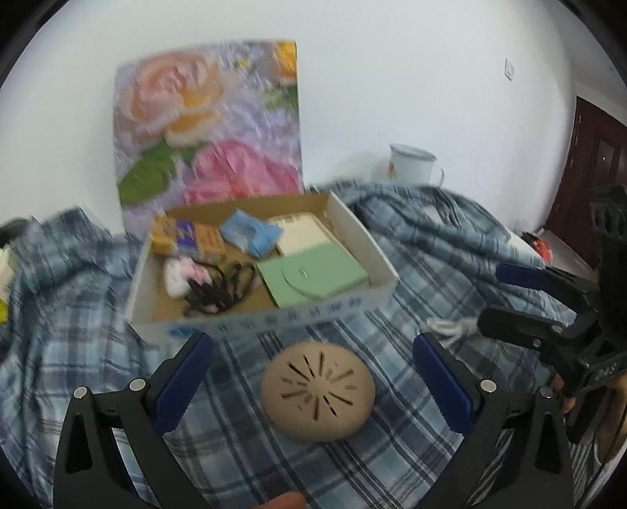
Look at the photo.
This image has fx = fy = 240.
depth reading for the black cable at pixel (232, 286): 9.2 inches.
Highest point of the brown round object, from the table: 0.6 inches.
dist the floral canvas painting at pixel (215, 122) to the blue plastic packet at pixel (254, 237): 7.7 inches.
